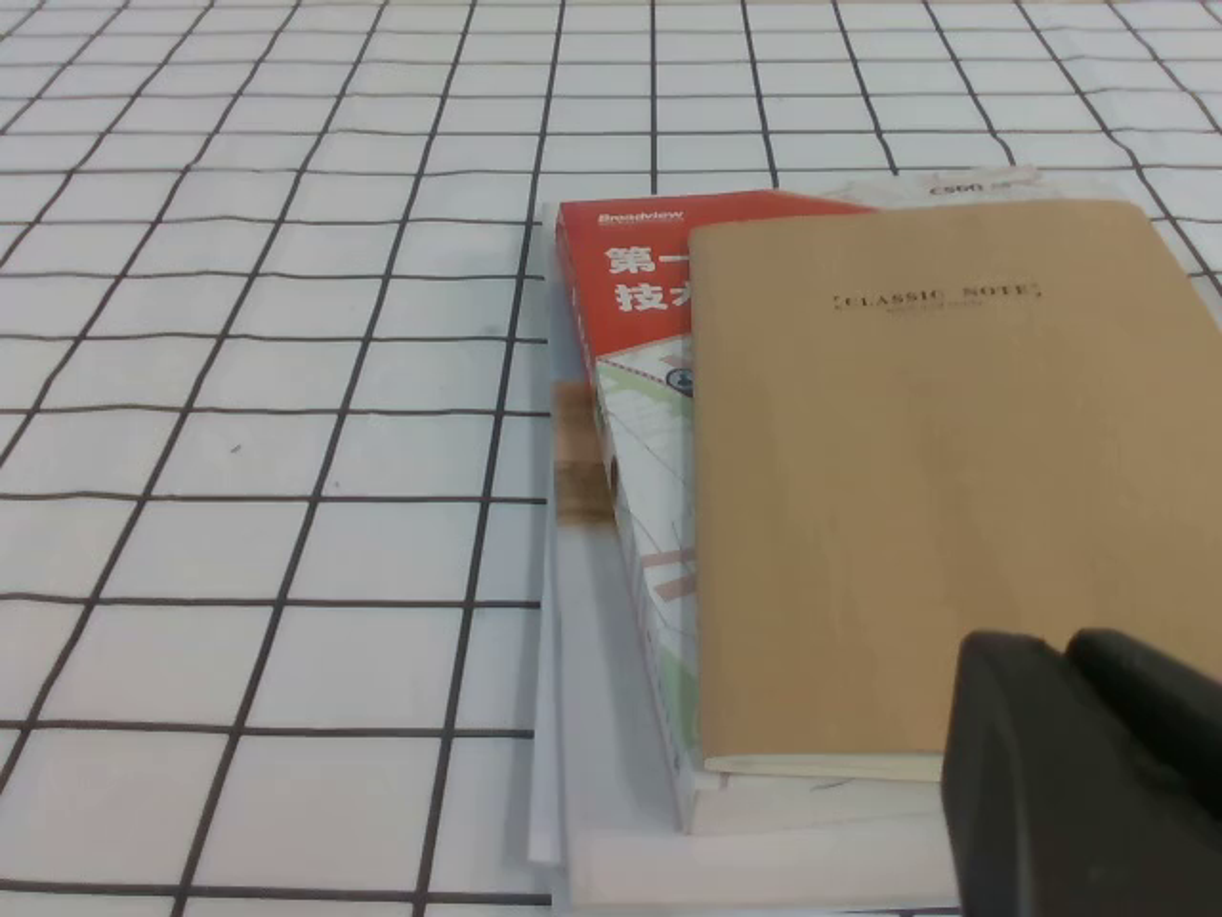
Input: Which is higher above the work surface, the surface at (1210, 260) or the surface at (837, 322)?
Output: The surface at (837, 322).
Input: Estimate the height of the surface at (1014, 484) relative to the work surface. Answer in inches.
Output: About 1.4 inches.
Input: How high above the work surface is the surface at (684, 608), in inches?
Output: About 1.0 inches.
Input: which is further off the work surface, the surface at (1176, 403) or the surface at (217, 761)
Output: The surface at (1176, 403).
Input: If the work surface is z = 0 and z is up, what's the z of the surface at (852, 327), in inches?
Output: About 1.3 inches.
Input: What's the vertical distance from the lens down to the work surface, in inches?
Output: About 8.7 inches.
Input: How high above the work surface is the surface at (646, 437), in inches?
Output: About 1.0 inches.
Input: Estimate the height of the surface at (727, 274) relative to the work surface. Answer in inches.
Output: About 1.2 inches.
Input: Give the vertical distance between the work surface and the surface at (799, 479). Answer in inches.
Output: About 1.3 inches.
